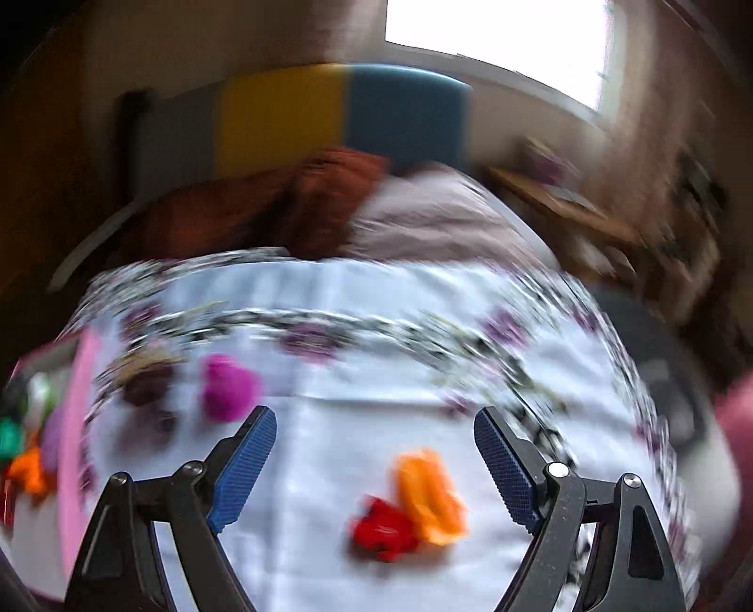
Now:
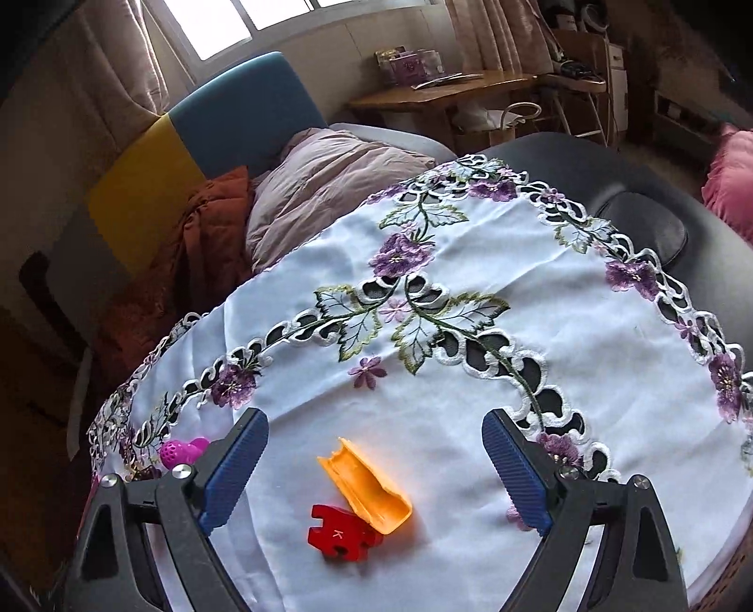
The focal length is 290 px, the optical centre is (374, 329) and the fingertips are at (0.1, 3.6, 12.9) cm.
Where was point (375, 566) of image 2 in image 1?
[399, 571]
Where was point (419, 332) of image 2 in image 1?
[506, 399]
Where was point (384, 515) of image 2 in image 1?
[443, 527]
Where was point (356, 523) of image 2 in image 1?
[404, 525]
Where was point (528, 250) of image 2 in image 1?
[595, 385]
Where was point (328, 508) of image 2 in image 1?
[380, 502]
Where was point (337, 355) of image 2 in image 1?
[433, 378]
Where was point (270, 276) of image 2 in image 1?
[385, 272]
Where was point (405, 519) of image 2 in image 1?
[459, 537]
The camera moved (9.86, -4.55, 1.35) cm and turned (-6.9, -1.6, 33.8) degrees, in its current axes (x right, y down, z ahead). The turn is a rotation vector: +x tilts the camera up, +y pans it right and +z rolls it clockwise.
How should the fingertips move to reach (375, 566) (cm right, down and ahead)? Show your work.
Match in image 1: (399, 571)
Lens distortion: too large to triangulate
Estimated depth: about 13.7 cm
Right of the camera: about 0.0 cm
Down from the camera: about 14.9 cm
From the fingertips = (right, down, depth) - fingertips = (0.0, 14.9, 13.7) - (0.1, 3.6, 12.9) = (-0.1, 11.3, 0.8) cm
Is that point where the fingertips would close? no
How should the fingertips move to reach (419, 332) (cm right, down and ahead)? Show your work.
Match in image 1: (506, 399)
Lens distortion: too large to triangulate
Estimated depth: about 22.4 cm
Right of the camera = (x - centre x) * depth / focal length = (419 - 374) * 22.4 / 290 = 3.5 cm
Down from the camera = (y - centre y) * depth / focal length = (332 - 329) * 22.4 / 290 = 0.2 cm
From the fingertips = (right, down, depth) - fingertips = (3.5, 0.2, 22.4) - (0.1, 3.6, 12.9) = (3.4, -3.4, 9.5) cm
Is that point where the fingertips would close? no
